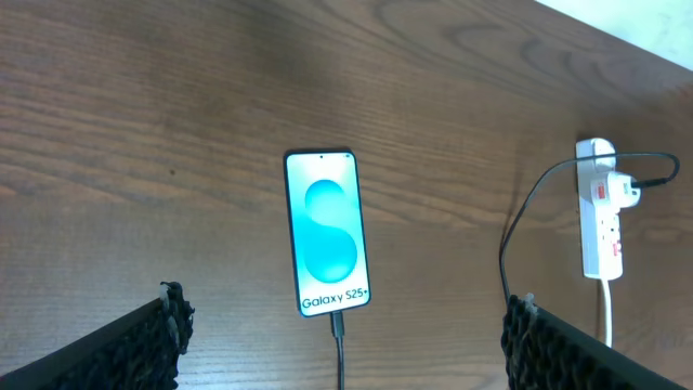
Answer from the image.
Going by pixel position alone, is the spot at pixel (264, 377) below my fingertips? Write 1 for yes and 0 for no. 1.
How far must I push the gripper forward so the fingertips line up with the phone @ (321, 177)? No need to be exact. Along where the gripper points, the separation between its tips and the phone is 249 millimetres.
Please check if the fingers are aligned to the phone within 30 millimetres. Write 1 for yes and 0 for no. 0
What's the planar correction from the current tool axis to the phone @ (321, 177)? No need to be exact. Aligning the claw with the phone @ (321, 177) in the gripper frame takes 28 millimetres to the left and 64 millimetres down.
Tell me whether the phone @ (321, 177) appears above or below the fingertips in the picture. In the picture, the phone @ (321, 177) is above the fingertips.
